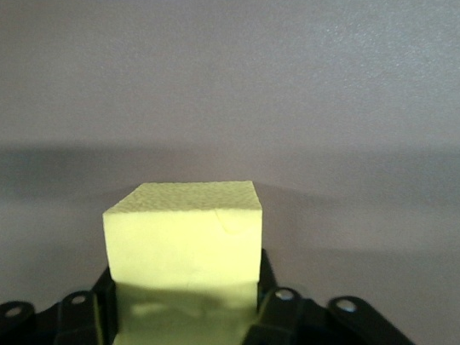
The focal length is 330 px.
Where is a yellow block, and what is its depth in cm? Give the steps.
Position in the image: (183, 240)
Edge pixels: (109, 263), (259, 263)
Size in the image = 259 - 109 = 150 px
Real size ≈ 5.5 cm
Depth = focal length × real size / size in the image = 330 × 5.5 / 150 = 12.1 cm
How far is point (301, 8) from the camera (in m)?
0.169
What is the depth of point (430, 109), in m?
0.170
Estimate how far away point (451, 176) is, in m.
0.173
